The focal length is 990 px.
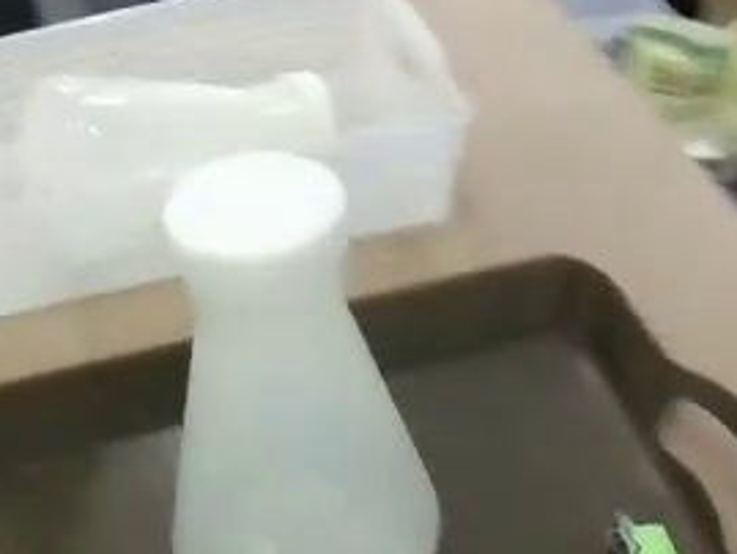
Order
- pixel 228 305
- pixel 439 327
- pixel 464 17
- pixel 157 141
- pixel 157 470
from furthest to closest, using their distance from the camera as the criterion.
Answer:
pixel 464 17 → pixel 157 141 → pixel 439 327 → pixel 157 470 → pixel 228 305

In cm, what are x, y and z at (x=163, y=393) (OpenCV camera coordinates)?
(-9.3, 5.3, 44.2)

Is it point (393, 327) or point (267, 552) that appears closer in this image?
point (267, 552)

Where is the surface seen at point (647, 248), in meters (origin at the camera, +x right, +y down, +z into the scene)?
(0.154, -0.017, 0.531)

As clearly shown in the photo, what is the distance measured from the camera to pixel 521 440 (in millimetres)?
428

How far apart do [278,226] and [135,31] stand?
0.405m

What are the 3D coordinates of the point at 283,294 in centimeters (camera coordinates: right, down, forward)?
(-2.3, 0.5, 26.9)

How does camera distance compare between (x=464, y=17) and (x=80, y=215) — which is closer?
(x=80, y=215)

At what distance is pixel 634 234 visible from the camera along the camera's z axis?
540 millimetres

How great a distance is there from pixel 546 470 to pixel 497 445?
1.00 inches

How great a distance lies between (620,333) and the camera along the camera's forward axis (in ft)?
1.491

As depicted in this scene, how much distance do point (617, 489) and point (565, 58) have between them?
15.10 inches

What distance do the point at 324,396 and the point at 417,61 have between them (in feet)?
1.022

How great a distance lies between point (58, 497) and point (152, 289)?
5.67 inches

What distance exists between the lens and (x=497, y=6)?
76.6cm

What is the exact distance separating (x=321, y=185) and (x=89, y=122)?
0.852ft

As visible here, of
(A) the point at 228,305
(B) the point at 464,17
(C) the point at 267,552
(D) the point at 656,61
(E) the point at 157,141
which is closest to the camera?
(A) the point at 228,305

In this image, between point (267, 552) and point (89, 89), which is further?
point (89, 89)

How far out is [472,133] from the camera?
625 mm

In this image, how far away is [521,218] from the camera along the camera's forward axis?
554 millimetres

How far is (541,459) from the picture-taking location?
1.373 feet

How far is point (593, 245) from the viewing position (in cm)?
53.4

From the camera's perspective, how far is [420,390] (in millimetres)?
453
